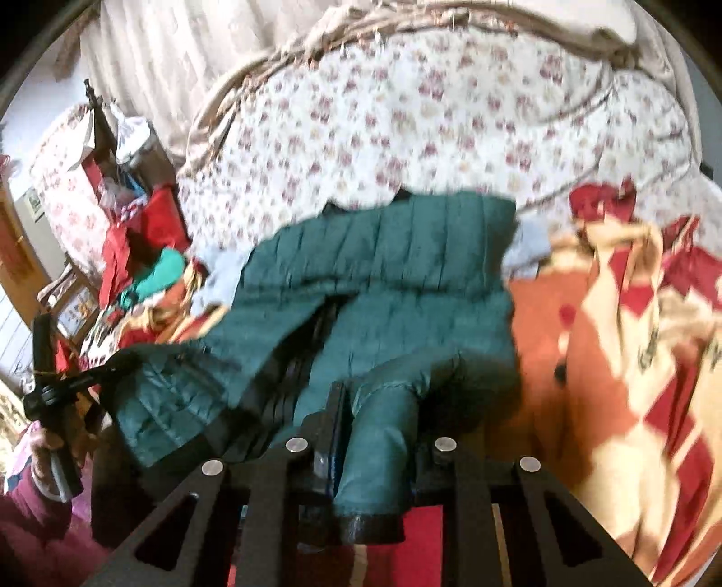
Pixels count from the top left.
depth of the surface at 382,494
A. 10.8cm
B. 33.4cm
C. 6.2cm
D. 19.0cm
C.
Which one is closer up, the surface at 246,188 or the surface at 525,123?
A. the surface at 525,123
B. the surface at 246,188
A.
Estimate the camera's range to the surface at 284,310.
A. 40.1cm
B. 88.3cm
A.
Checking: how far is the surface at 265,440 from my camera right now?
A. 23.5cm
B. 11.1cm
A.
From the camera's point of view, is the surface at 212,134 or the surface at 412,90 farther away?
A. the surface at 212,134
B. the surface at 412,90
A.
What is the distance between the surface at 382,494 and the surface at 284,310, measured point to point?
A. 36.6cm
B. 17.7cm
A.
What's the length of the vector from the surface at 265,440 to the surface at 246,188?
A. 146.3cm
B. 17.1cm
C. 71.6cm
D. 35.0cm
C.
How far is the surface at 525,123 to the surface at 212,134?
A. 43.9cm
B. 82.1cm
B.
